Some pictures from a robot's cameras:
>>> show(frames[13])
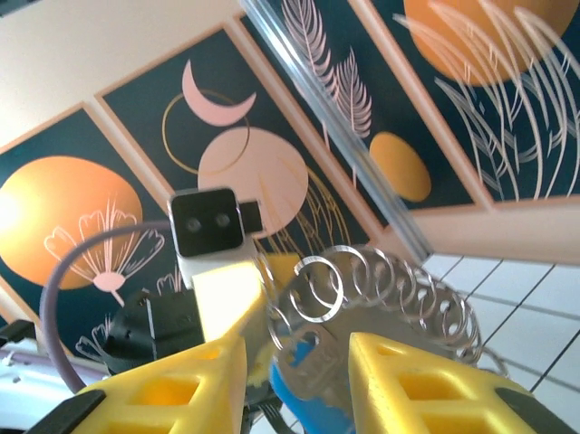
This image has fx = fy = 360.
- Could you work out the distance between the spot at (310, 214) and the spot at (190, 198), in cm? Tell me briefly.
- Somewhere around 63.9 centimeters.
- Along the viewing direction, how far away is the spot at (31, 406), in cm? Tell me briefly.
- The spot at (31, 406) sits about 29.0 centimeters away.
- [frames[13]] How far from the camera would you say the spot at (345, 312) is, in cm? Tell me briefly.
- Its depth is about 12.5 centimeters.
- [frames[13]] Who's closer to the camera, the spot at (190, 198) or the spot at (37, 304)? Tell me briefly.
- It's the spot at (190, 198).
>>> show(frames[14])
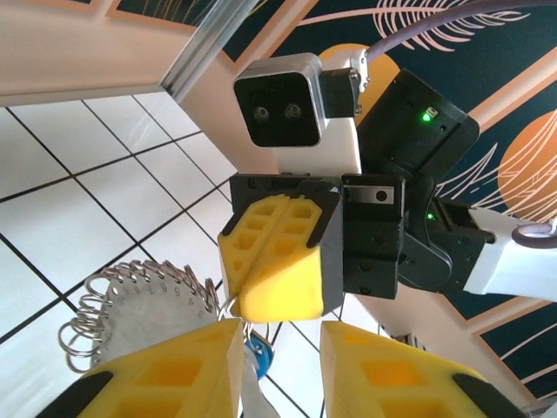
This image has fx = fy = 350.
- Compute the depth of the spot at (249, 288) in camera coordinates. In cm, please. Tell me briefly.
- It's about 13.4 centimeters away.
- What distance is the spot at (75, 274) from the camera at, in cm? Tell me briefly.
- Roughly 30.7 centimeters from the viewpoint.
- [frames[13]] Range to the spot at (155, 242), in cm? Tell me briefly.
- The spot at (155, 242) sits about 74.7 centimeters away.
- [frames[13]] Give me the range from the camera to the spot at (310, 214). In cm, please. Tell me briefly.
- It's roughly 85.0 centimeters from the lens.
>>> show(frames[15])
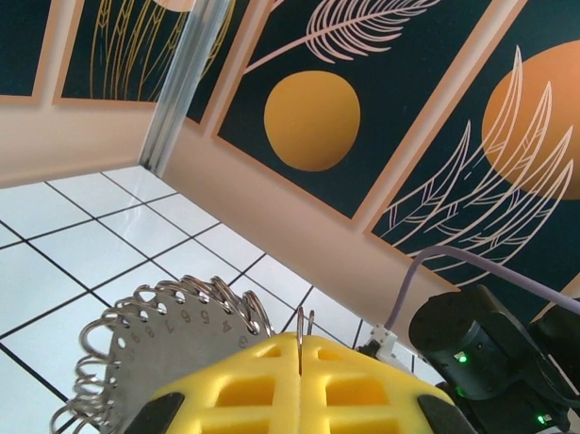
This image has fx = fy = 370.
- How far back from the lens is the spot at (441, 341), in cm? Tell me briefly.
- 26.9 centimeters from the camera.
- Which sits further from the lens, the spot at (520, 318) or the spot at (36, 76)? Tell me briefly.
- The spot at (520, 318) is the more distant one.
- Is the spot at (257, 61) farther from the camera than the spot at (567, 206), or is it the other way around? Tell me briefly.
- My answer is the spot at (257, 61).
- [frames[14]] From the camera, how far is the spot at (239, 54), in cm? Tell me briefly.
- Looks like 64.3 centimeters.
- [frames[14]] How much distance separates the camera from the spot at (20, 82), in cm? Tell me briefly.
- Roughly 38.4 centimeters.
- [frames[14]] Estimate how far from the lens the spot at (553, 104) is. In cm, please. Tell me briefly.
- 53.8 centimeters or so.
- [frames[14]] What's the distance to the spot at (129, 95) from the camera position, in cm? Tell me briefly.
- The depth is 53.8 centimeters.
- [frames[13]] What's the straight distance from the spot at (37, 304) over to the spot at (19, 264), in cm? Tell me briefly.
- Somewhere around 8.3 centimeters.
